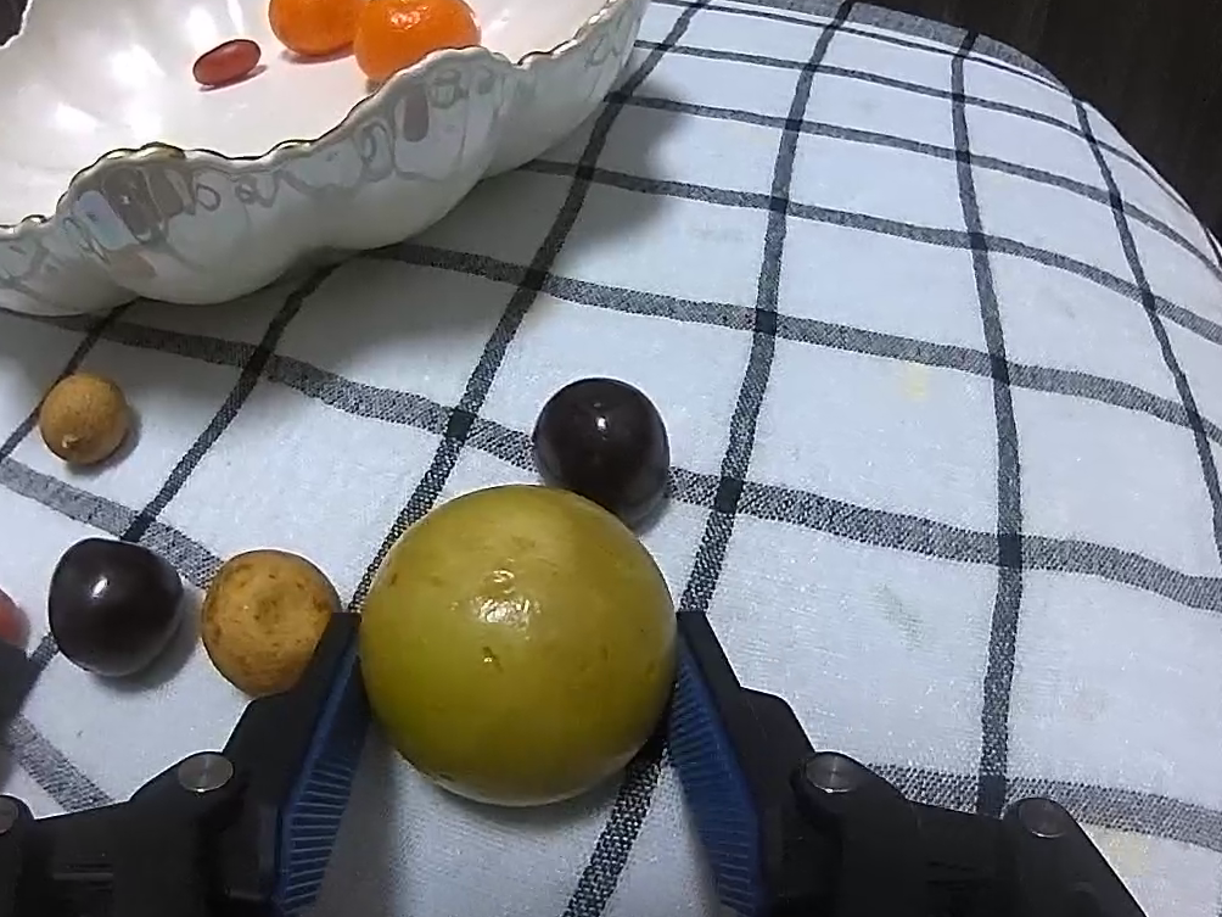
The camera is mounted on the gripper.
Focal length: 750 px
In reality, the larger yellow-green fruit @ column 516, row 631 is 4.4 cm wide.
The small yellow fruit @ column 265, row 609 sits 11.6 cm from the camera.
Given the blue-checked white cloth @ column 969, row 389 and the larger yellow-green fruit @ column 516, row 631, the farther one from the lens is the blue-checked white cloth.
